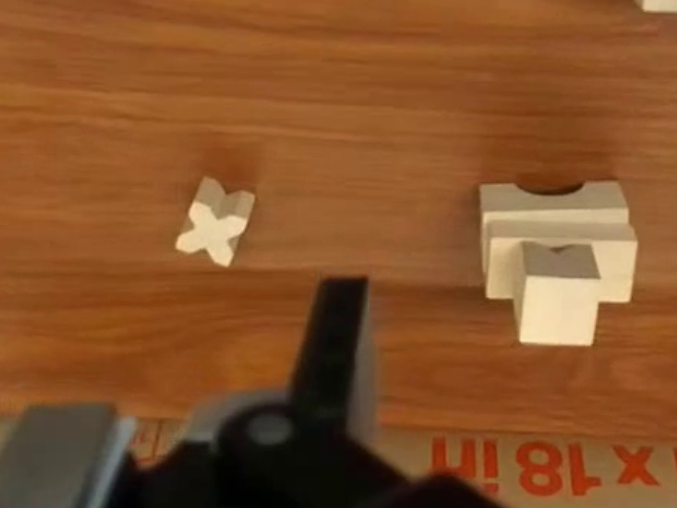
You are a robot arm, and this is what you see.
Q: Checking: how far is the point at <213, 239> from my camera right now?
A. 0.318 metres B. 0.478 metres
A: B. 0.478 metres
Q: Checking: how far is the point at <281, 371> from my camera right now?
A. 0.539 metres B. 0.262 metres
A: A. 0.539 metres
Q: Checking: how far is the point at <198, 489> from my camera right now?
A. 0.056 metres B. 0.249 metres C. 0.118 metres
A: C. 0.118 metres
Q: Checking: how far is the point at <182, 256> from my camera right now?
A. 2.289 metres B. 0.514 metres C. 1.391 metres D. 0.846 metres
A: B. 0.514 metres
